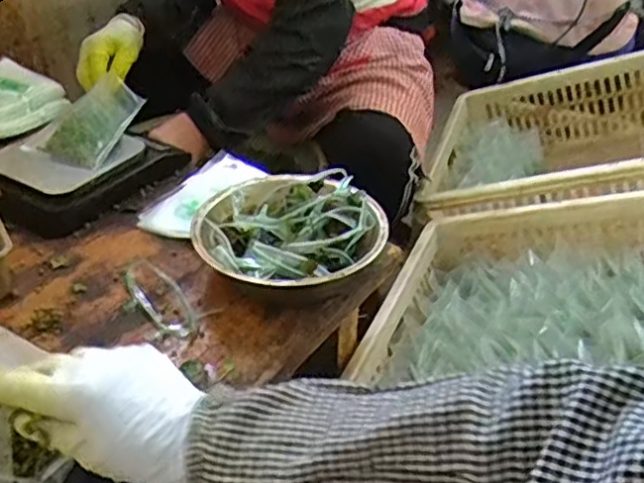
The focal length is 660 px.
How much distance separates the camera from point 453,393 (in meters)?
0.330

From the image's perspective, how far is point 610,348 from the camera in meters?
0.699

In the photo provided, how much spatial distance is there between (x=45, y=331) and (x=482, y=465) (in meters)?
0.448

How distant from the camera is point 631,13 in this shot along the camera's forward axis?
4.566 feet

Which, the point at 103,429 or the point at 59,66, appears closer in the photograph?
the point at 103,429

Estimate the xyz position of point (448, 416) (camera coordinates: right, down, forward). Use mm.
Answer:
(62, 85, 322)

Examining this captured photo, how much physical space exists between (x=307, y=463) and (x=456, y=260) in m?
0.705

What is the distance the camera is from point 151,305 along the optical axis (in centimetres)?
64.2

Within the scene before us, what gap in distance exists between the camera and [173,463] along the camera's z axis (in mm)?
366

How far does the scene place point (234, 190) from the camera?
710mm

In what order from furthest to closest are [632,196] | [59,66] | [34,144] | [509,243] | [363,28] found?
[59,66] > [363,28] > [509,243] > [632,196] > [34,144]

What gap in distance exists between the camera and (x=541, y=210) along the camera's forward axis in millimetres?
935

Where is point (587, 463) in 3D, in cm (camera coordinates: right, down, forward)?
(11.4, 9.6, 28.4)

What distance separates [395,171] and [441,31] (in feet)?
3.735

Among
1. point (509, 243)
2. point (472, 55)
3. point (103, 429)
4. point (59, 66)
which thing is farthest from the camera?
point (472, 55)

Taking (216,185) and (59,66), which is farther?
(59,66)

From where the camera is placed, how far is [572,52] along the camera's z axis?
1415 mm

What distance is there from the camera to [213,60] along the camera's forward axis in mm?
1206

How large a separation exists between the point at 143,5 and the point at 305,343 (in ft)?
2.383

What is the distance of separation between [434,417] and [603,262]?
1.897 ft

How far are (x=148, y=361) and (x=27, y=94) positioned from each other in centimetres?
69.7

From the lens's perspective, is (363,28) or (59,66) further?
(59,66)

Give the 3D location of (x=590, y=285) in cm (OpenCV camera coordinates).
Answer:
(32.2, 5.3, 79.0)
